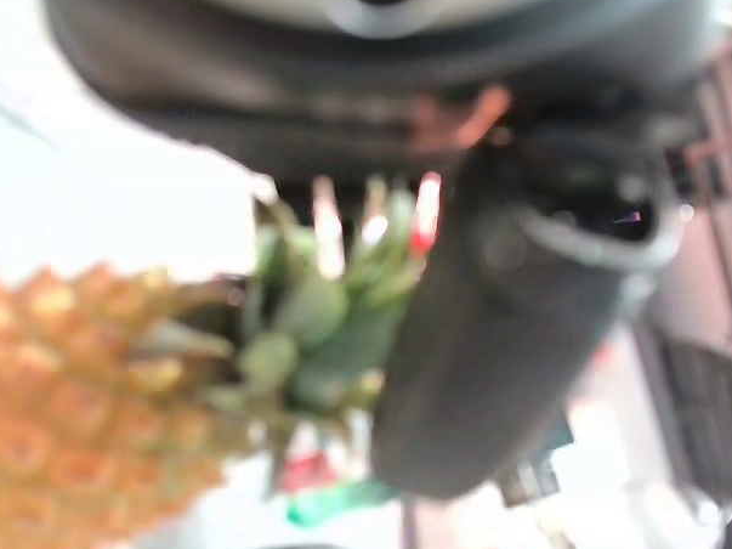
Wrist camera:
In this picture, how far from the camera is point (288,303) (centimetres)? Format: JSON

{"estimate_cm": 8.9}

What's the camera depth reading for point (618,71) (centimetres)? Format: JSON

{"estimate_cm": 4.8}

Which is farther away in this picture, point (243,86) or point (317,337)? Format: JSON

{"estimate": "point (317,337)"}

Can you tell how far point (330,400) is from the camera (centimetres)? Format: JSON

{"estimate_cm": 9.2}

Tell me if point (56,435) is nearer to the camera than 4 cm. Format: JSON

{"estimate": false}

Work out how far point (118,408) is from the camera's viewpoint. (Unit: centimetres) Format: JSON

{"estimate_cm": 8.0}

